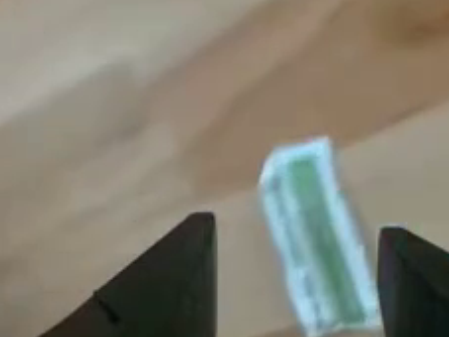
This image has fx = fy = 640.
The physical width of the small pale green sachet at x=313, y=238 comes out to 0.9 in.
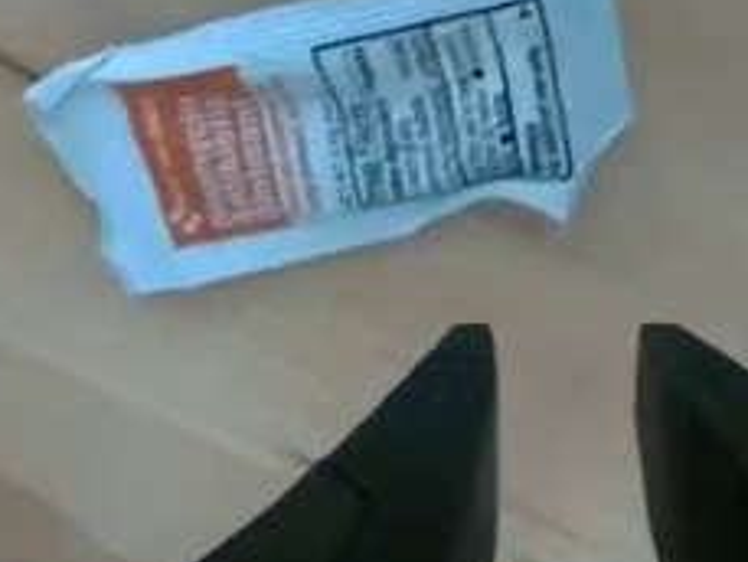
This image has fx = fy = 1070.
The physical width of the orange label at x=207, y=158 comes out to 0.6 in.
